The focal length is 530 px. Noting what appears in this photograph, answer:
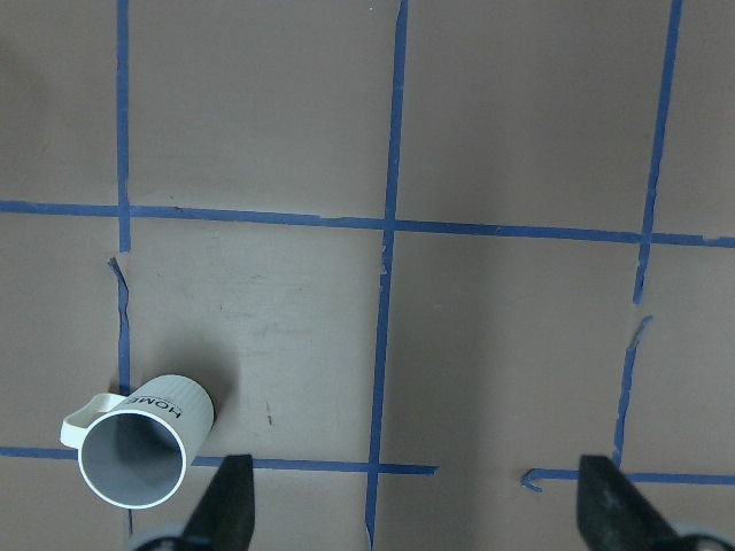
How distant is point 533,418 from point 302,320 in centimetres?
24.2

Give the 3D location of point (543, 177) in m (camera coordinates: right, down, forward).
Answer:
(0.157, -0.091, 0.484)

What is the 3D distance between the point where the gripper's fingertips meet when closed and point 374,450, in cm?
37.4

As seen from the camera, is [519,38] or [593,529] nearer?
[593,529]

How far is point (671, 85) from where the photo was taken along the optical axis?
0.475 meters

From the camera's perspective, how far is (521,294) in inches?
19.62

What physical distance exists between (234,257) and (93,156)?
0.151 meters

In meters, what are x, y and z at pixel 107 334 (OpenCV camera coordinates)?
(-0.245, 0.053, 0.495)

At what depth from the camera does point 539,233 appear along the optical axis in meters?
0.491

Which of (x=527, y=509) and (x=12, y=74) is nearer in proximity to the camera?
(x=12, y=74)

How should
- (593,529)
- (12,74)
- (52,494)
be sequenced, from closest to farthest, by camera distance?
(593,529), (12,74), (52,494)

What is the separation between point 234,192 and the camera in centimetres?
47.9

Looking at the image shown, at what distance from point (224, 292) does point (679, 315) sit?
0.429 meters

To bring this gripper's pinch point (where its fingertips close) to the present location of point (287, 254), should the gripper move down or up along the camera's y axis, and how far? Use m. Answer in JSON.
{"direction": "up", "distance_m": 0.079}

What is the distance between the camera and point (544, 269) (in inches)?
19.51

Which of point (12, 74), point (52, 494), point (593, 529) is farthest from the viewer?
point (52, 494)

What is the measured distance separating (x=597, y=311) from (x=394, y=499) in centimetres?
26.8

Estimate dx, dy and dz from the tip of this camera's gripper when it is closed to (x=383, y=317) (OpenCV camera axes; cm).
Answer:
(-0.1, -2.0, 33.8)

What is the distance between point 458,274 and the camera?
49.5cm

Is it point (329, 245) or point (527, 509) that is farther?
point (527, 509)

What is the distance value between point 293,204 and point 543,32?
0.267 meters

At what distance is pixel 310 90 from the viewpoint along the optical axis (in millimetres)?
468

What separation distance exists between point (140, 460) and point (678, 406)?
50.7cm

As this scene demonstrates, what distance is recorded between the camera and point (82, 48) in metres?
0.458

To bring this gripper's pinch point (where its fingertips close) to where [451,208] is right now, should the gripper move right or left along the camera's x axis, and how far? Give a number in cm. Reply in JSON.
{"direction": "right", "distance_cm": 6.2}

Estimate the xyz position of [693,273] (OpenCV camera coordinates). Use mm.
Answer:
(303, -4, 500)

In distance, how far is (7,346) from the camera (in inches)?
19.44
